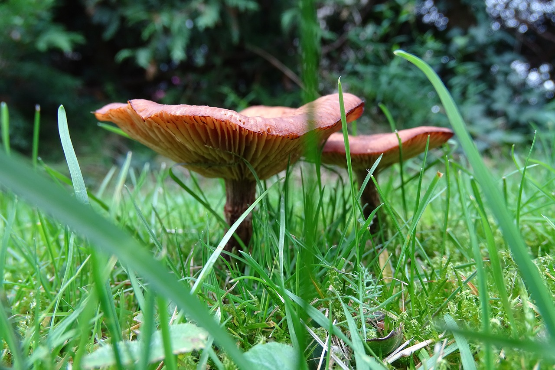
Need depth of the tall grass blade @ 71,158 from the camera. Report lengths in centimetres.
The depth is 9.2 cm.

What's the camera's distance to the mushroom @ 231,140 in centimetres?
I'd say 11.2 cm.

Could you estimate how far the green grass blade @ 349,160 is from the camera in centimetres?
About 10.0 cm.

